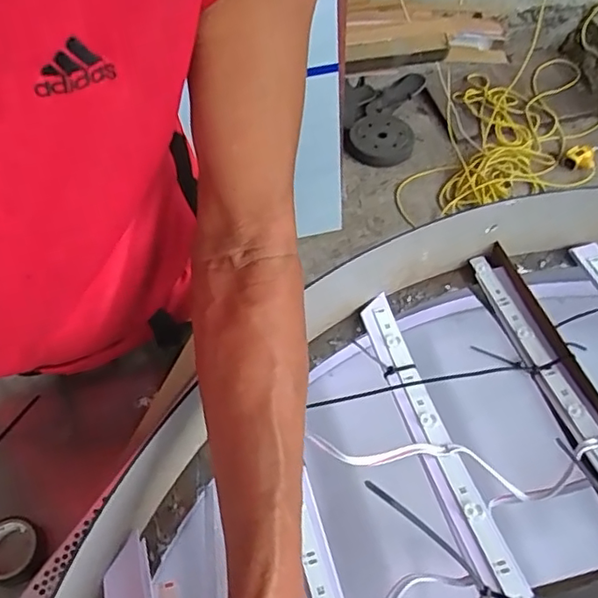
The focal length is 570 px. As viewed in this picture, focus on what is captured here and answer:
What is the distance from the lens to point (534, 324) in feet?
1.611

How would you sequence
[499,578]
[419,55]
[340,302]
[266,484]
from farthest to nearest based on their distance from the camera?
1. [419,55]
2. [340,302]
3. [499,578]
4. [266,484]

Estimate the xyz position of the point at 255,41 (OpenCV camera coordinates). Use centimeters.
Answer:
(-2.1, -12.0, 26.8)

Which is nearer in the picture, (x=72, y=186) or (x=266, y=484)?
(x=72, y=186)

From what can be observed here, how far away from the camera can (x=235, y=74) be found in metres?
0.277

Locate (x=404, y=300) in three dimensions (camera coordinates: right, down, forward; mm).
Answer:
(95, 1, 536)

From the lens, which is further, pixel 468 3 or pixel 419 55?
pixel 468 3

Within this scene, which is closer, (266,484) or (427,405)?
(266,484)

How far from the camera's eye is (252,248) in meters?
0.360

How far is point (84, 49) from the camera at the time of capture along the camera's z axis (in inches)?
9.12

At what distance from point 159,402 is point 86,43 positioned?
1.221 feet

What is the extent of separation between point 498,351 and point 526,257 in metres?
0.093

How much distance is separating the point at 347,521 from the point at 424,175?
1492 mm

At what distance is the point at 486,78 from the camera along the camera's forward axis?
200.1cm

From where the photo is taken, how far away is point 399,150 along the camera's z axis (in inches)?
73.04

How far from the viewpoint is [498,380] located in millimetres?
578

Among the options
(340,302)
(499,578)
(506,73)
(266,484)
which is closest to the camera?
(266,484)

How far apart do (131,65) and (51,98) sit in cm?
3.7

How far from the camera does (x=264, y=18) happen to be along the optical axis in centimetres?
26.1

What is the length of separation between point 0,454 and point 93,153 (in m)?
0.399

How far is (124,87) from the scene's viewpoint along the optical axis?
0.834ft

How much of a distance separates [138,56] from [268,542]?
24.6 cm

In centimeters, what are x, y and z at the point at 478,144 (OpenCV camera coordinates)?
(55.1, -48.3, 183.2)
